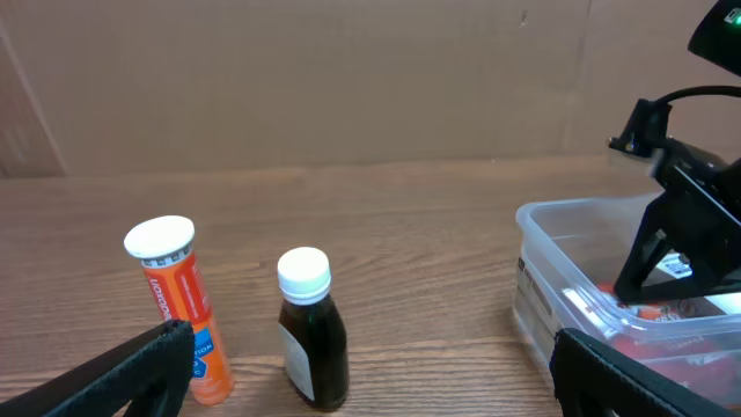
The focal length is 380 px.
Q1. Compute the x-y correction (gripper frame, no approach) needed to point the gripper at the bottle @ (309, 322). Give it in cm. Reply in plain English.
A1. The in-plane displacement from the gripper axis to the bottle @ (309, 322) amounts to 3.6 cm left and 8.3 cm down.

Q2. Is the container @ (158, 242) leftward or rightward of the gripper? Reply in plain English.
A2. left

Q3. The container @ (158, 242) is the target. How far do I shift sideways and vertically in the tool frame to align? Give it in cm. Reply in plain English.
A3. It's 11.1 cm left and 2.9 cm down in the gripper's frame.

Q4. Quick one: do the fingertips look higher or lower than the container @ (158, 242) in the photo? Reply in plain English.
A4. The fingertips are lower in the photo.

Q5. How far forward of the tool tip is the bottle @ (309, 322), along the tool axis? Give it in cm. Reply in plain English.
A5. Approximately 9.7 cm.

